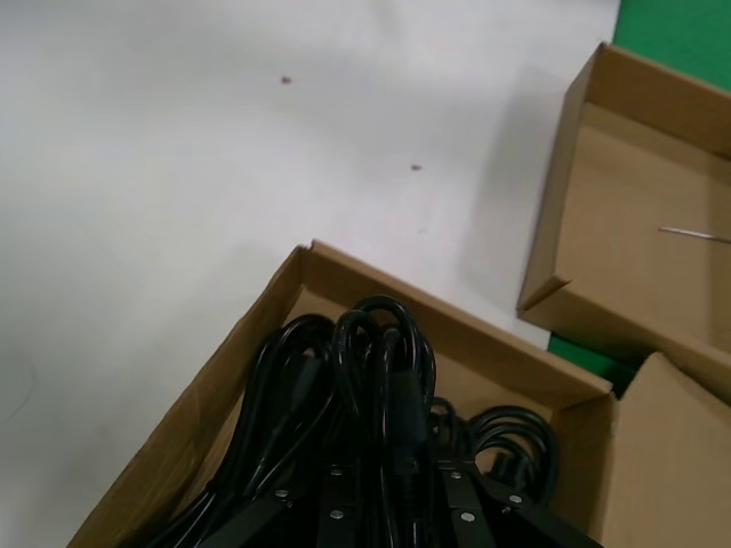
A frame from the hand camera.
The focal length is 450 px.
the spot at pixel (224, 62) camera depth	36 centimeters.
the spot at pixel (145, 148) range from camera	31 centimeters.
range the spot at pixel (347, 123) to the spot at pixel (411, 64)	9 centimeters.
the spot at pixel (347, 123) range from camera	35 centimeters.
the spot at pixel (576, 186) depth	36 centimeters.
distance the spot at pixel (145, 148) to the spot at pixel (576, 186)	33 centimeters.
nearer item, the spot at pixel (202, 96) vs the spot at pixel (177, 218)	The spot at pixel (177, 218).
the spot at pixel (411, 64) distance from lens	39 centimeters.
